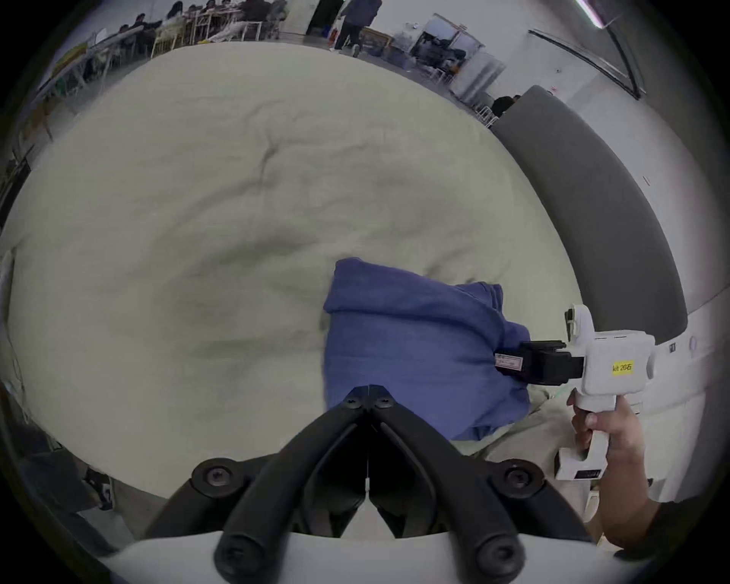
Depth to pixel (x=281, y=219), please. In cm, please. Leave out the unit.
20.1
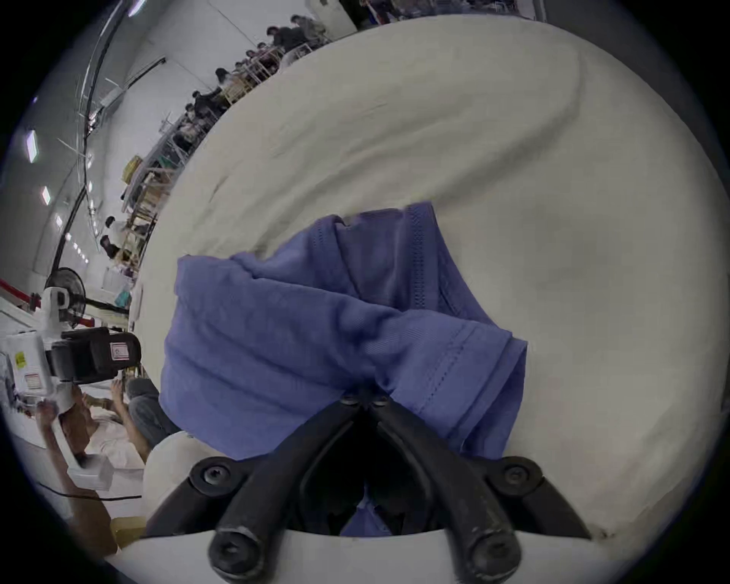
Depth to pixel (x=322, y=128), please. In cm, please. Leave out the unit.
20.4
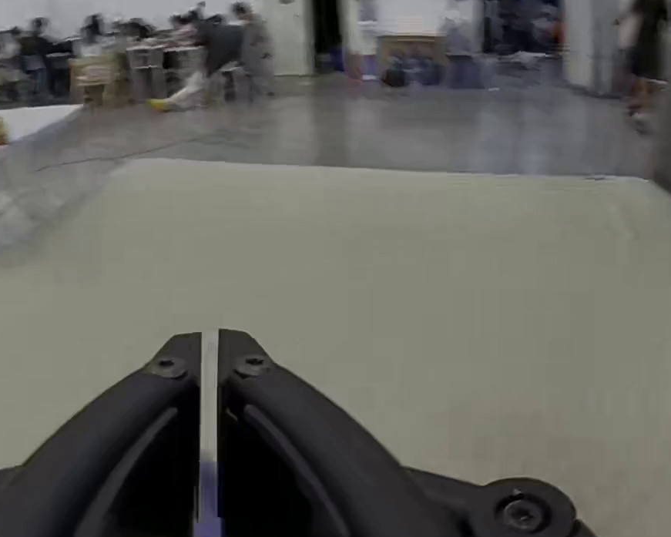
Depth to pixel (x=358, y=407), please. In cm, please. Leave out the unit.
63.4
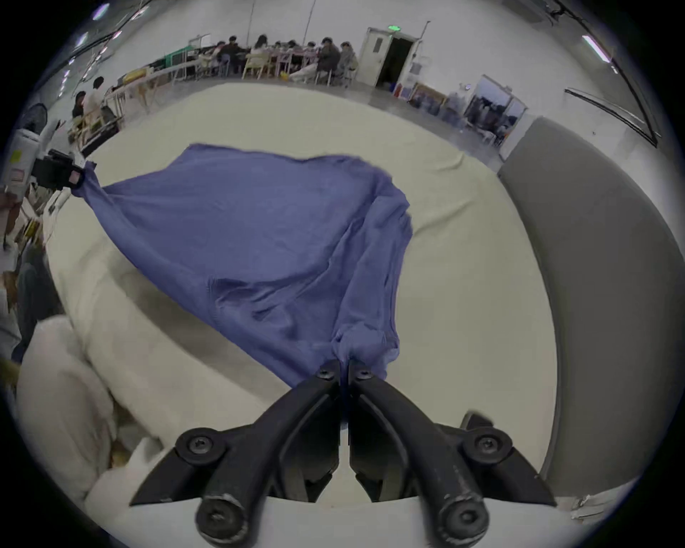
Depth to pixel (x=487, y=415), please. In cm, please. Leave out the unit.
21.5
